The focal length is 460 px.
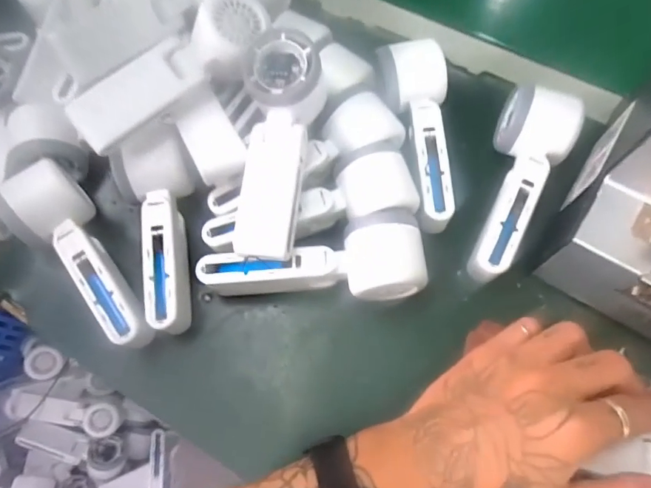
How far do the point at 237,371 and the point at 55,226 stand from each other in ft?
0.574

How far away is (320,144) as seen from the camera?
0.370 metres

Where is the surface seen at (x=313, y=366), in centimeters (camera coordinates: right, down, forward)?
(-1.0, 9.6, 36.0)

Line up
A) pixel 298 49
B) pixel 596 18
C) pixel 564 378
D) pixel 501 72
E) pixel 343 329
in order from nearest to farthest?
pixel 564 378
pixel 298 49
pixel 343 329
pixel 501 72
pixel 596 18

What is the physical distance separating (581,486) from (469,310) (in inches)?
5.55

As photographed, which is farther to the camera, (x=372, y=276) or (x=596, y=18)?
(x=596, y=18)

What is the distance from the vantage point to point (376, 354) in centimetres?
36.6

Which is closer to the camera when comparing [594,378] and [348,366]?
[594,378]

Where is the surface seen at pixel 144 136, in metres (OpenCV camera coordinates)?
(-0.137, -0.082, 0.350)

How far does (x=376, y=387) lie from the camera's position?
14.18 inches

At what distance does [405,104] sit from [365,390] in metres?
0.236

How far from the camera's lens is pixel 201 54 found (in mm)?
348

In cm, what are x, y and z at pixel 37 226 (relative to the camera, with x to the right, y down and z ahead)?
(-21.4, -1.3, 34.2)

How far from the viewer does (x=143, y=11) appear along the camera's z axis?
1.188ft

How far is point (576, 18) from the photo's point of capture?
0.834 metres

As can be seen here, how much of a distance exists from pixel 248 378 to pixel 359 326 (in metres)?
0.095

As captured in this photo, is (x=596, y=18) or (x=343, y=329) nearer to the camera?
(x=343, y=329)

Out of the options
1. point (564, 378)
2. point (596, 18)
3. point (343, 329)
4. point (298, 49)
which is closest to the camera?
point (564, 378)

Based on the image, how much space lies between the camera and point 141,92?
13.28 inches

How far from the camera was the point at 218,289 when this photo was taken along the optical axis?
0.363 m

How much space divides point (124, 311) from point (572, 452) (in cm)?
28.6

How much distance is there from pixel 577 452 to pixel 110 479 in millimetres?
712

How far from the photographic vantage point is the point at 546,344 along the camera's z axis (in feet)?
0.888
